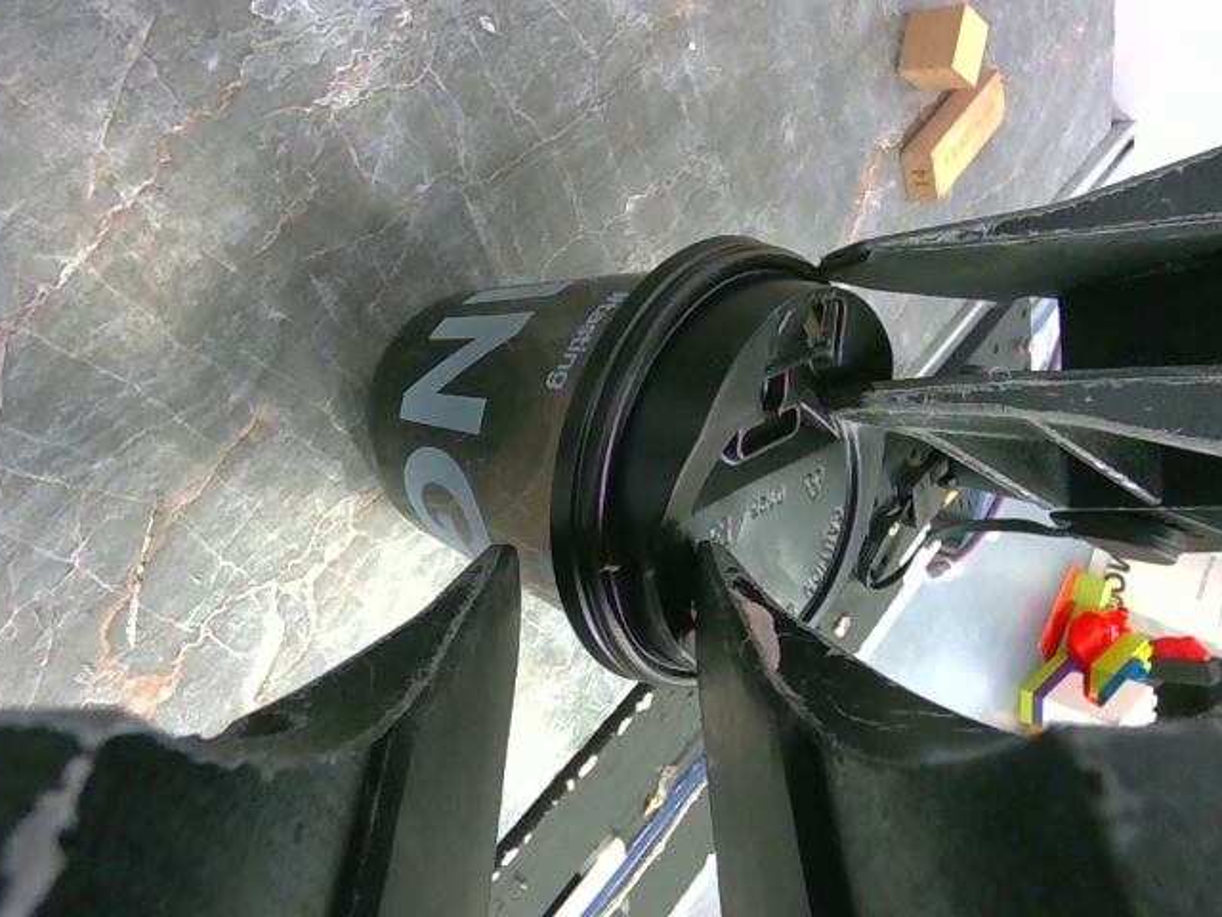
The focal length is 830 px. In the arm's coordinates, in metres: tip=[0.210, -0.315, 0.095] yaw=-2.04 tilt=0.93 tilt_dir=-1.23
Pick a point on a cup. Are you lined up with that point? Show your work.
Cup: pixel (487, 423)
Going straight down, the gripper lands at: (601, 563)
Gap right in the picture: about -0.005 m
Gap up in the picture: about 0.022 m
Picture right, in the arm's axes = (cos(yaw), sin(yaw)) = (cos(-2.04), sin(-2.04)) = (-0.452, -0.892)
Picture up, in the arm's axes = (-sin(yaw), cos(yaw)) = (0.892, -0.452)
Move = gap right * picture right + gap up * picture up = -0.005 * (-0.452, -0.892) + 0.022 * (0.892, -0.452) = (0.022, -0.005) m
New position = tip + move = (0.210, -0.315) + (0.022, -0.005) = (0.232, -0.320) m
Length of the move = sqrt(0.022^2 + (-0.005)^2) = 0.023 m
Lined up (within 0.02 m)? 0.023 >= 0.02, so no
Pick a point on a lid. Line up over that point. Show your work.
Lid: pixel (657, 440)
Going straight down, the gripper lands at: (601, 563)
Gap right in the picture: about 0.003 m
Gap up in the picture: about 0.024 m
Picture right, in the arm's axes = (cos(yaw), sin(yaw)) = (cos(-2.04), sin(-2.04)) = (-0.452, -0.892)
Picture up, in the arm's axes = (-sin(yaw), cos(yaw)) = (0.892, -0.452)
Move = gap right * picture right + gap up * picture up = 0.003 * (-0.452, -0.892) + 0.024 * (0.892, -0.452) = (0.020, -0.014) m
New position = tip + move = (0.210, -0.315) + (0.020, -0.014) = (0.230, -0.329) m
Length of the move = sqrt(0.020^2 + (-0.014)^2) = 0.024 m
Lined up before the move (within 0.02 m)? 0.024 >= 0.02, so no
